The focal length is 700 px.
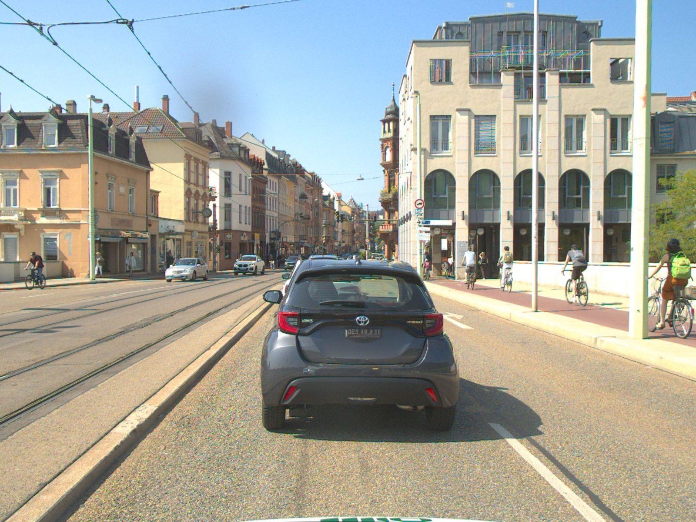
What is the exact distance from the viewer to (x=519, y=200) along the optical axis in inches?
1790

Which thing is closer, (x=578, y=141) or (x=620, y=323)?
(x=620, y=323)

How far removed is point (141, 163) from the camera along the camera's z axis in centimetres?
5589

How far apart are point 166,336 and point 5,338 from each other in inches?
111

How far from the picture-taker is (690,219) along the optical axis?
3707 centimetres

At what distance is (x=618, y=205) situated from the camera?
149ft

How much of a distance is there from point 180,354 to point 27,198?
41.9 metres

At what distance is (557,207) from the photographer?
44947 mm

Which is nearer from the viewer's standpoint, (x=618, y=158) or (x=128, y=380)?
(x=128, y=380)

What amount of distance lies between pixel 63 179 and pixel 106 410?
4411 centimetres

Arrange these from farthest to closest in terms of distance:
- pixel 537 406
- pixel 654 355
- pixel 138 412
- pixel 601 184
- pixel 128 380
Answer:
1. pixel 601 184
2. pixel 654 355
3. pixel 128 380
4. pixel 537 406
5. pixel 138 412

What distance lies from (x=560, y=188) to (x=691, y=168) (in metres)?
8.60

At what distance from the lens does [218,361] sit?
10071 millimetres

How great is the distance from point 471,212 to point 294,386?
40618mm

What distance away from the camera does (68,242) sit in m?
46.8

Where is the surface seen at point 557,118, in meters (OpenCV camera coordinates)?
(13.34, -8.63, 44.92)

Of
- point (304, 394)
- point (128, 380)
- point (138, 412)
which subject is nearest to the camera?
point (304, 394)

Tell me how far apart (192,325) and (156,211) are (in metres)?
46.9

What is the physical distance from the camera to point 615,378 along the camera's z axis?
936 centimetres

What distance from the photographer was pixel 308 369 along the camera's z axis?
5.84 m

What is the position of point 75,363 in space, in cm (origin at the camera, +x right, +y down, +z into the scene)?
(-370, 133, 951)

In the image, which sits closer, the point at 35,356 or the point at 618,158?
the point at 35,356

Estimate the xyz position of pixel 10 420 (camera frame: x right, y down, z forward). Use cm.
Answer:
(-303, 137, 627)
